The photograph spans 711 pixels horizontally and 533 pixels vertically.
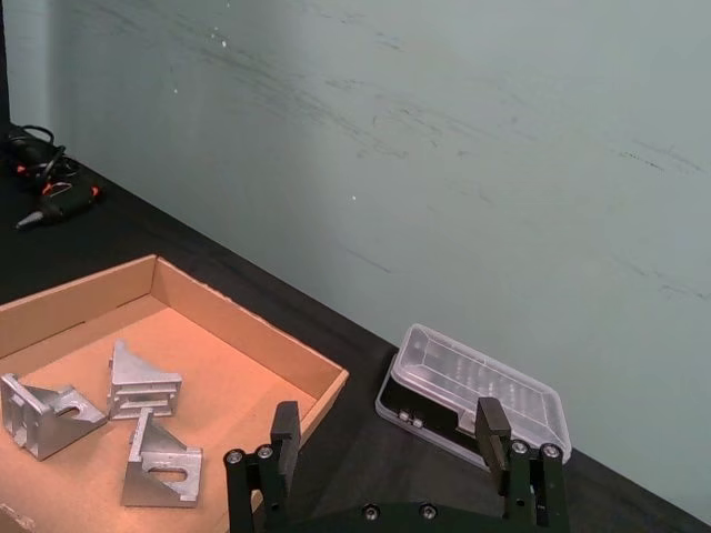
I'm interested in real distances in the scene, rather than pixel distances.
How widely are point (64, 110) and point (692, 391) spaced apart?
4.149 feet

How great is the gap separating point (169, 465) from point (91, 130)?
2.954 ft

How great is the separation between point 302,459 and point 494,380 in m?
0.186

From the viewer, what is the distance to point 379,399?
14.83 inches

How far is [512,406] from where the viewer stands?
0.369 metres

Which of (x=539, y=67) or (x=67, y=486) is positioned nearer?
(x=67, y=486)

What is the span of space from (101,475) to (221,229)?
2.157ft

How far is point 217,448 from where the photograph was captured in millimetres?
288

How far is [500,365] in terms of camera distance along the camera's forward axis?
0.417m

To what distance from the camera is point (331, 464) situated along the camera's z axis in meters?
0.313

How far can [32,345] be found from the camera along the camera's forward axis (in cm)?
30.1

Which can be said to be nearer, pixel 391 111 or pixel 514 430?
pixel 514 430

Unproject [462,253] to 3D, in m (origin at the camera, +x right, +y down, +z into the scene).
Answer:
(0.170, -0.021, 0.687)

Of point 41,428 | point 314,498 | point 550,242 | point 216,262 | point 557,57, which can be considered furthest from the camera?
point 550,242

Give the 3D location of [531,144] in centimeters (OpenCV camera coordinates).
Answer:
(24.5, -17.0, 60.4)

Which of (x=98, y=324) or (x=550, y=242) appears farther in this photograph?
(x=550, y=242)

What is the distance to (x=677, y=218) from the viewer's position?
56.1 cm

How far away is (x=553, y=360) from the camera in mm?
678

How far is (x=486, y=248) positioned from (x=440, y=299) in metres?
0.115

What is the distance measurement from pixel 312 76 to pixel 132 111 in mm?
410

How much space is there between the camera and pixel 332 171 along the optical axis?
73.2 centimetres

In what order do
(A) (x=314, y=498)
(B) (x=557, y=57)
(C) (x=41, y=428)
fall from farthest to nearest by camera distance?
1. (B) (x=557, y=57)
2. (A) (x=314, y=498)
3. (C) (x=41, y=428)

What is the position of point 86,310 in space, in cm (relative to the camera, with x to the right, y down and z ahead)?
(-20.5, 3.3, 33.2)
